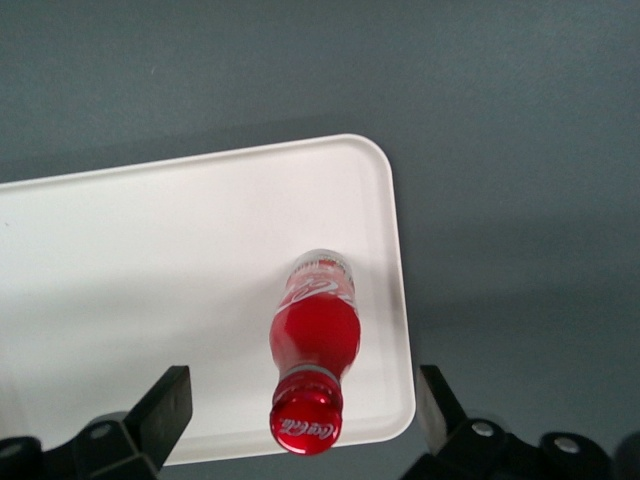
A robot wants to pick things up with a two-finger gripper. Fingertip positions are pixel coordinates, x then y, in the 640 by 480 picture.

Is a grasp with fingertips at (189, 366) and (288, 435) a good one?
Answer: No

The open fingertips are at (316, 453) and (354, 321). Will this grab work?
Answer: Yes

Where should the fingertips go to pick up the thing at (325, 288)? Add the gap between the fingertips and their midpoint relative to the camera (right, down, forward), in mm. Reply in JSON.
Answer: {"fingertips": [[257, 349], [353, 420]], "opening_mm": 58, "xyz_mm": [-9, 68, 180]}

